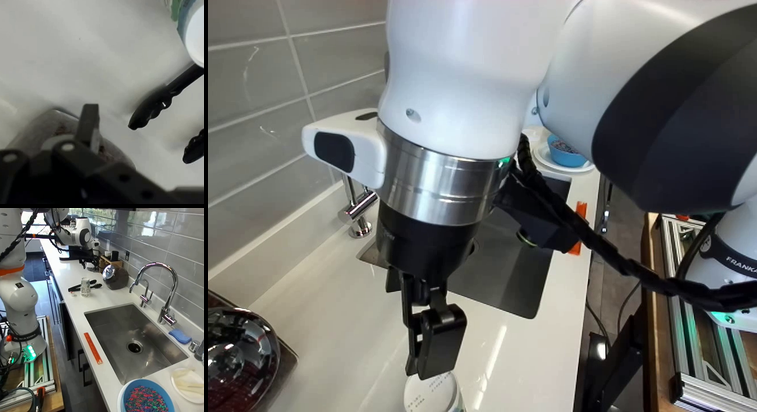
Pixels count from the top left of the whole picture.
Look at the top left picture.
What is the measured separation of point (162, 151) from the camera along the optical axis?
0.486 meters

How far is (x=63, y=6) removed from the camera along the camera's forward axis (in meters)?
0.360

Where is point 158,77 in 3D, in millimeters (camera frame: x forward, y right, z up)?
(406, 72, 31)

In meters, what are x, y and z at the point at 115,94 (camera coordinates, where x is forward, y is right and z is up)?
(0.428, 0.019, 0.009)

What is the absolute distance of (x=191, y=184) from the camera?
1.722 feet

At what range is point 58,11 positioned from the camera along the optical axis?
364 mm

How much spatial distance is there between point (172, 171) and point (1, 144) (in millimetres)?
268

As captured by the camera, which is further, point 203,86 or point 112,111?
point 112,111

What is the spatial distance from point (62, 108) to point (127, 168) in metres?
0.359

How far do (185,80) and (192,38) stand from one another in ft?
0.511

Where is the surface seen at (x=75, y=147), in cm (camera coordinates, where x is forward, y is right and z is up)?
(11.7, -0.9, -1.6)

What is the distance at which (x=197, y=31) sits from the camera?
226 millimetres

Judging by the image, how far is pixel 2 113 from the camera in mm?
466

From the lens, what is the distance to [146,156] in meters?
0.495

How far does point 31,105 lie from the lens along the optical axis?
1.482 ft

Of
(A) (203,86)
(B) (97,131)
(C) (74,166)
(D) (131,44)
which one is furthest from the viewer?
(A) (203,86)

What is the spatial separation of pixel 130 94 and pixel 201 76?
94mm

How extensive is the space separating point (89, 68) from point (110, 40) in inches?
1.91

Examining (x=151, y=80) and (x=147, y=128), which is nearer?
(x=151, y=80)

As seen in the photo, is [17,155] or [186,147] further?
[186,147]

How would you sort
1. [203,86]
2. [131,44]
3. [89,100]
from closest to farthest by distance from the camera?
[131,44]
[203,86]
[89,100]

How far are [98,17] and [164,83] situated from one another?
0.121 meters

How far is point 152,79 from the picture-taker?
1.340ft
